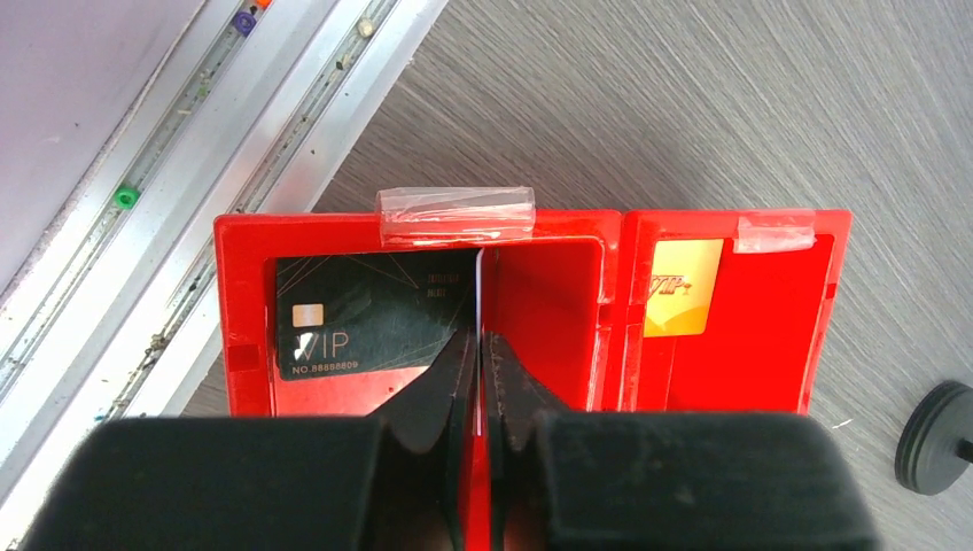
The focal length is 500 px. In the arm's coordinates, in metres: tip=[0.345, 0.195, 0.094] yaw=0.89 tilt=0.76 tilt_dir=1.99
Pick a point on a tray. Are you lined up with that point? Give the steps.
Tray: pixel (243, 323)
Spot straight below the gripper: (420, 294)
Gap right in the picture ≈ -0.063 m
Gap up in the picture ≈ 0.011 m, after correcting for the viewing angle (in raw pixels, the point is below the landing spot)
Picture right, in the arm's axes = (cos(yaw), sin(yaw)) = (cos(0.89), sin(0.89)) = (0.629, 0.777)
Picture up, in the arm's axes = (-sin(yaw), cos(yaw)) = (-0.777, 0.629)
Move = gap right * picture right + gap up * picture up = -0.063 * (0.629, 0.777) + 0.011 * (-0.777, 0.629) = (-0.048, -0.042) m
Target = tip + move = (0.345, 0.195) + (-0.048, -0.042) = (0.297, 0.153) m
Distance to move = sqrt((-0.048)^2 + (-0.042)^2) = 0.064 m
Lined up (within 0.02 m)? 0.064 >= 0.02, so no
